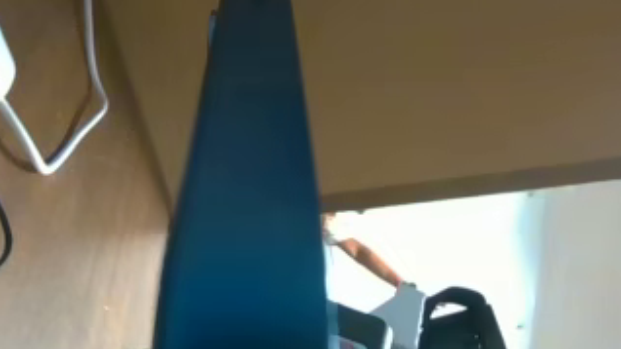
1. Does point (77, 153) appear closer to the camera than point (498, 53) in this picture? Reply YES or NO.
YES
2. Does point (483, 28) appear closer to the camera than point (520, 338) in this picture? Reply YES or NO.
YES
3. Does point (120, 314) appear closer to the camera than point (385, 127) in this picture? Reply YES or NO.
YES
